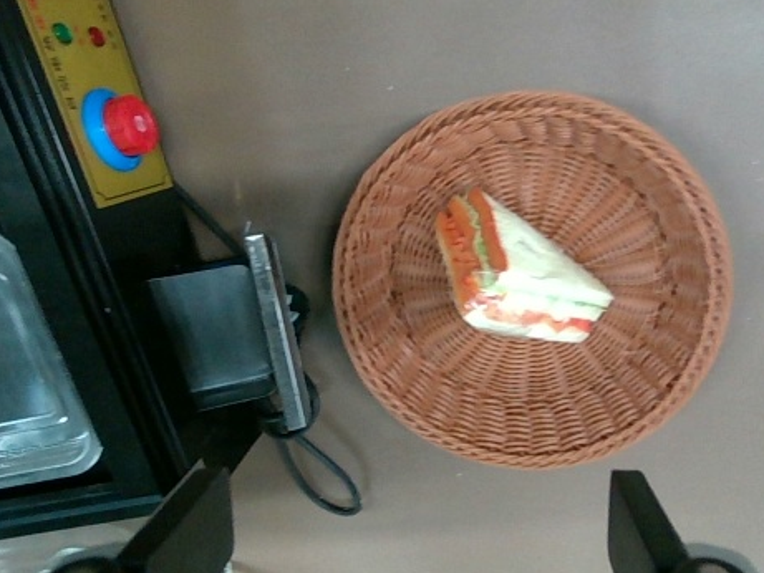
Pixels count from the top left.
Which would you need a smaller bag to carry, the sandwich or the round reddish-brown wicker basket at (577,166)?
The sandwich
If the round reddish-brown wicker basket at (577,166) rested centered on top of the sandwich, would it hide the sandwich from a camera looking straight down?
Yes
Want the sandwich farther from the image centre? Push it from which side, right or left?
Left
